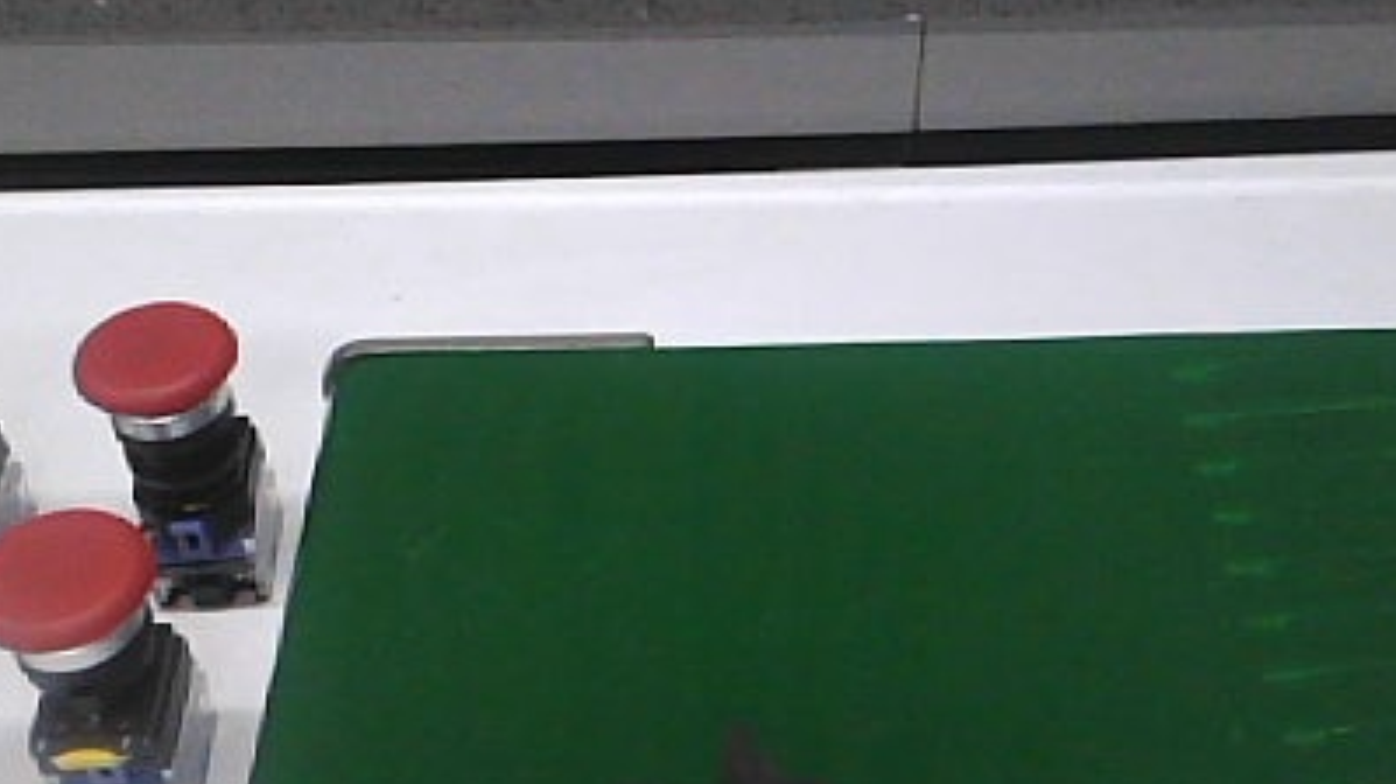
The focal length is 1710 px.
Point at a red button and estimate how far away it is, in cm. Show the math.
Position in the image: (155, 362)
Opposite edges: (75, 360), (236, 360)
Apparent size = 236 - 75 = 161 px
Real size ≈ 3.8 cm
Distance = focal length · real size / apparent size = 1710 · 3.8 / 161 = 40.4 cm
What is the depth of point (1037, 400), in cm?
39.9
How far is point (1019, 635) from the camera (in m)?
0.351
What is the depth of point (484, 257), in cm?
55.2
